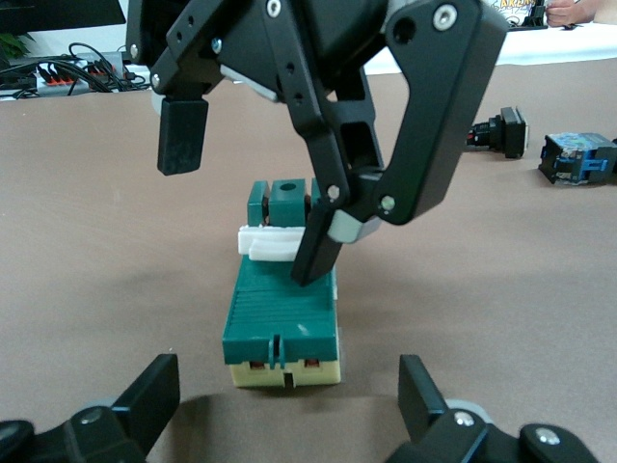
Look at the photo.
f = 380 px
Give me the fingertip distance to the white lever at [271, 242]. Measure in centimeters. Close to 6 centimeters.
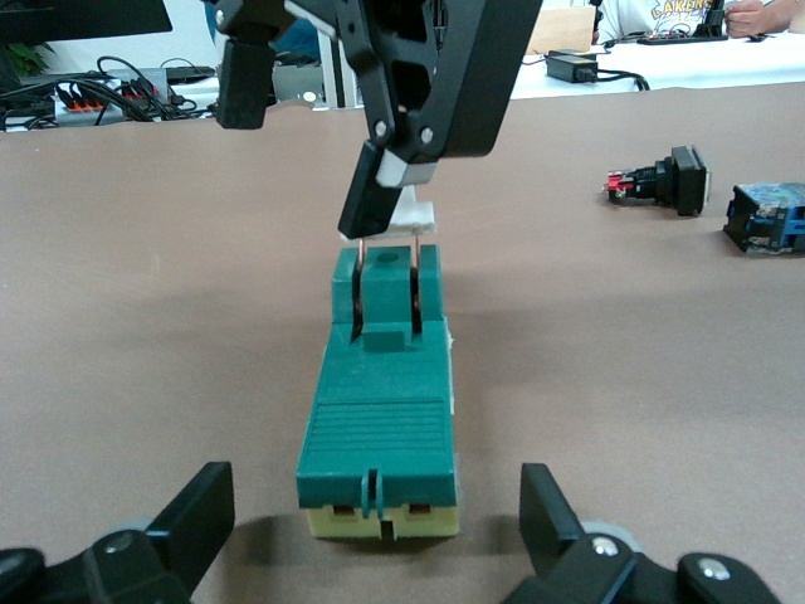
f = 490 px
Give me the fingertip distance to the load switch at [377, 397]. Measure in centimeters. Close to 4 centimeters.
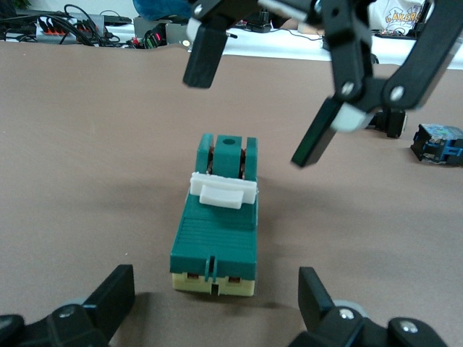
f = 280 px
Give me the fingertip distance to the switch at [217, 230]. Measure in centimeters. Close to 4 centimeters.
